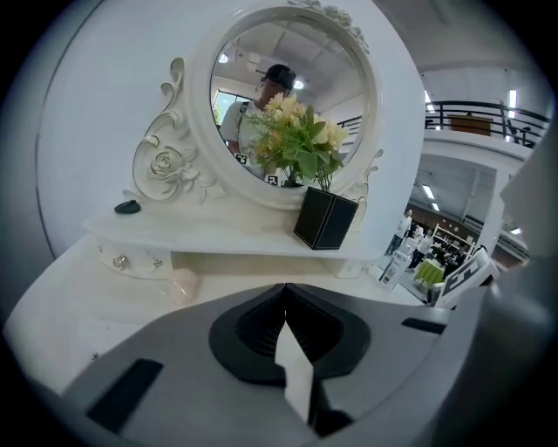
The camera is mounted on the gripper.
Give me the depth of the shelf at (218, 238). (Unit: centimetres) 20.7cm
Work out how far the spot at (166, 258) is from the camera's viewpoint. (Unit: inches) 6.6in
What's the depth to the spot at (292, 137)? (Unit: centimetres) 18.1cm
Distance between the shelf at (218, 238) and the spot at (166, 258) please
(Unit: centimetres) 9.4cm
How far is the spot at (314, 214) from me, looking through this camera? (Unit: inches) 10.6in
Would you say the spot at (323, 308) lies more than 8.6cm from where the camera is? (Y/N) N
